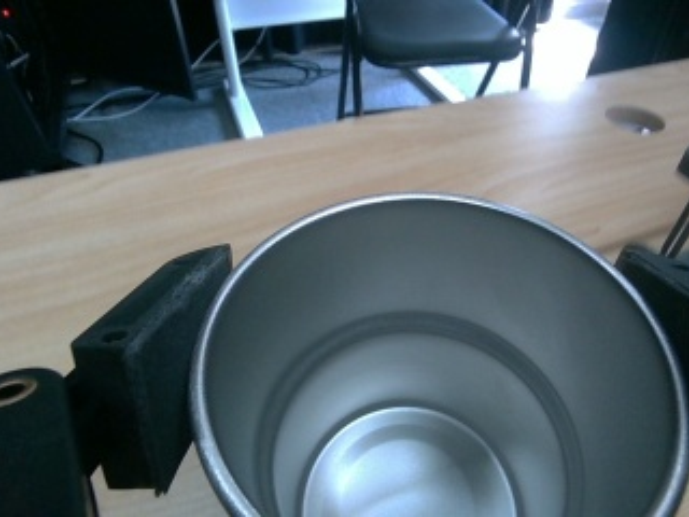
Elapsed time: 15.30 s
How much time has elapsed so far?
15.30 s have elapsed.
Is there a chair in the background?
Yes, there is a dark chair beyond the table.
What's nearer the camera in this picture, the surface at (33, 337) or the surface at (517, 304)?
surface at (517, 304)
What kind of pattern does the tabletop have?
The tabletop has a light wood-grain pattern.
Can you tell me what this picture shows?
A robot gripper's black jaws are on either side of an open metal cup above a wooden table, with a chair and some cables on the floor behind it.
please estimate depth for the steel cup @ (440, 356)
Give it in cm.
10.4
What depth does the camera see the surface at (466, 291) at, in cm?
9.7
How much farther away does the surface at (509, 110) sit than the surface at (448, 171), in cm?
6.7
